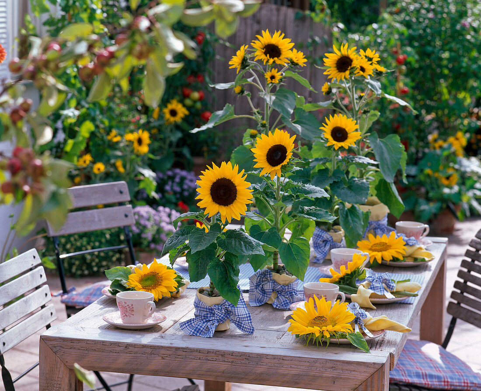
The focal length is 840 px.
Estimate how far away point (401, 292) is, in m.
2.25
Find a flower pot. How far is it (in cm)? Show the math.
Pixel: (210, 304)
Edges: (200, 288), (227, 329)
Span in the image = sqrt((227 - 200)^2 + (329 - 288)^2) = 49 px
True span: about 11.9 cm
Distance from the camera = focal length * true span / span in the image = 840 * 11.9 / 49 = 204.0 cm
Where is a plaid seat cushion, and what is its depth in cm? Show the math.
Pixel: (85, 294)
Edges: (64, 303), (109, 284)
Span in the image = sqrt((109 - 64)^2 + (303 - 284)^2) = 49 px
True span: about 17.9 cm
Distance from the camera = focal length * true span / span in the image = 840 * 17.9 / 49 = 306.9 cm
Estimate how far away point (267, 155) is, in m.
2.12
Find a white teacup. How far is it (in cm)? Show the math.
Pixel: (323, 291)
Edges: (304, 288), (345, 295)
Span in the image = sqrt((345 - 304)^2 + (295 - 288)^2) = 42 px
True span: about 10.3 cm
Distance from the camera = focal length * true span / span in the image = 840 * 10.3 / 42 = 206.0 cm
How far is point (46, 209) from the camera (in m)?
1.17
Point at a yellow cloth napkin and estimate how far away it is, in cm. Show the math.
Pixel: (370, 294)
Edges: (350, 298), (420, 284)
Span in the image = sqrt((420 - 350)^2 + (298 - 284)^2) = 71 px
True span: about 18.4 cm
Distance from the camera = focal length * true span / span in the image = 840 * 18.4 / 71 = 217.7 cm
